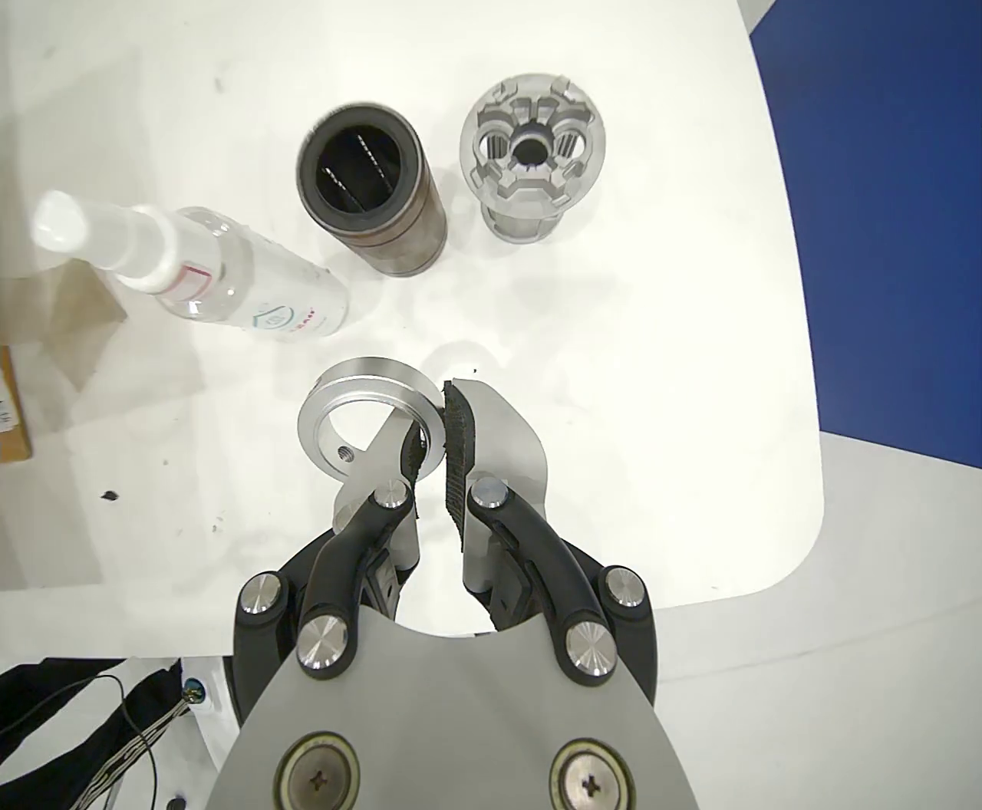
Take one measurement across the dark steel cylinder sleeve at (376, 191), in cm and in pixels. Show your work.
True span ≈ 4.9 cm
Edges: (310, 215), (430, 172)
Span in the image = sqrt((430 - 310)^2 + (215 - 172)^2) = 127 px
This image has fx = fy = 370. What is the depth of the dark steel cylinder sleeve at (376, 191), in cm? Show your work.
Distance = focal length * true span / span in the image = 370 * 4.9 / 127 = 14.3 cm
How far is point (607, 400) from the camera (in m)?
0.205
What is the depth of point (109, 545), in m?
0.239
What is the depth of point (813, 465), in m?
0.198
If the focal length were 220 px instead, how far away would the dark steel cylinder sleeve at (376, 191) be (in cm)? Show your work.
Distance = focal length * true span / span in the image = 220 * 4.9 / 127 = 8.5 cm
